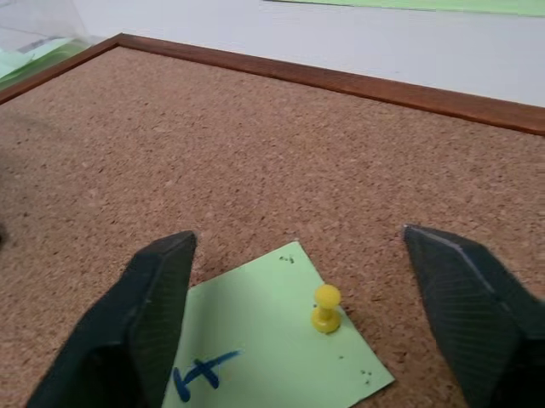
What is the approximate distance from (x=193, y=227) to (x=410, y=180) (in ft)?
0.277

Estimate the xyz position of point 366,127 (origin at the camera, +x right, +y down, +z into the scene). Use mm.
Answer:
(45, -36, 154)

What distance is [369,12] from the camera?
0.948ft

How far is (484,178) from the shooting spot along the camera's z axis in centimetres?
12.4

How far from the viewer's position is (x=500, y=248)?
10.3 centimetres

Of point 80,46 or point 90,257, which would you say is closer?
point 90,257

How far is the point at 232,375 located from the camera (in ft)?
0.291

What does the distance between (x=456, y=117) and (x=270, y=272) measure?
0.371ft

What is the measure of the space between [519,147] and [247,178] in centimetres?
11.0

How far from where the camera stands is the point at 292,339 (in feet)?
0.305

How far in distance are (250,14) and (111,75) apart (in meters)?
0.160

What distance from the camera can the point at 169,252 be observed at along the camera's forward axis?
3.21 inches

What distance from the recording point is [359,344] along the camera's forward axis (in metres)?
0.089

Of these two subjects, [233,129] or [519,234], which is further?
[233,129]

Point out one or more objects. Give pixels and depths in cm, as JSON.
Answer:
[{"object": "yellow pushpin", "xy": [326, 308], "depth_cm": 8.6}, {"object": "green note", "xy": [272, 356], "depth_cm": 9.1}]

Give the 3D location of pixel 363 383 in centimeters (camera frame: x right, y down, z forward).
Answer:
(2.3, 4.4, 8.3)

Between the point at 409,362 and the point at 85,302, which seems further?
the point at 85,302

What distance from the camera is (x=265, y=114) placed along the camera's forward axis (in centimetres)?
17.3
